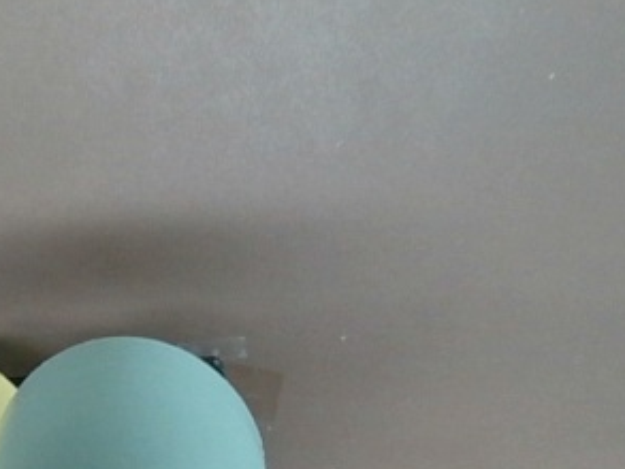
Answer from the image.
The camera sees pixel (542, 58) at a depth of 36.9 centimetres.
Pixel (572, 75) is at a depth of 37.2 centimetres.
Pixel (489, 9) has a depth from the camera of 36.3 centimetres.
The scene depth at pixel (306, 84) is 35.6 centimetres.
The camera's distance to pixel (355, 150) comes out to 36.2 centimetres.
Measured from the camera, pixel (325, 227) is 36.4 centimetres away.
